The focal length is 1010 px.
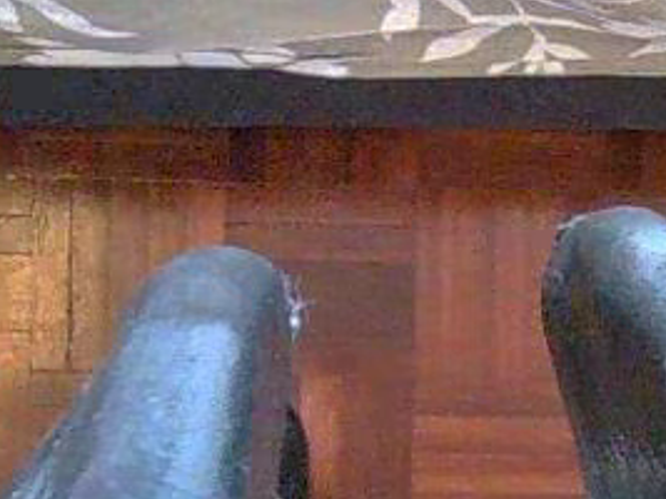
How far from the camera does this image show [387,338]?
687mm

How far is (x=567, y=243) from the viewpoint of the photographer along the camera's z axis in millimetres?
90

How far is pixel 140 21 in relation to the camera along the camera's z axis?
464 millimetres

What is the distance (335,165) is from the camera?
0.697 m

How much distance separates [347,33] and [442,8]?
0.048m

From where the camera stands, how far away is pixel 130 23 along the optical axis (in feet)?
1.529

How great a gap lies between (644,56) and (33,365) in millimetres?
441

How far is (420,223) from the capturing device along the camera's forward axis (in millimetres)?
692

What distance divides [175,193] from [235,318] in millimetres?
631

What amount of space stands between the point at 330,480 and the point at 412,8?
354mm

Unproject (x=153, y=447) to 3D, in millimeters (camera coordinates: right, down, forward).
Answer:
(-11, 12, 62)

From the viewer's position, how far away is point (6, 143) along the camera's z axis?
70.1cm

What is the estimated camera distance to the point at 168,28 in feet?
1.535

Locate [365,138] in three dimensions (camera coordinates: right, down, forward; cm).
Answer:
(2.2, -7.3, 69.6)

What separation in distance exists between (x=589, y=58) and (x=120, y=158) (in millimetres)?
340

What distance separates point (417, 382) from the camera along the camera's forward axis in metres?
0.684

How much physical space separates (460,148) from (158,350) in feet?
2.091

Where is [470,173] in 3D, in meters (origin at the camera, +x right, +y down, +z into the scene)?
(0.093, -0.051, 0.692)
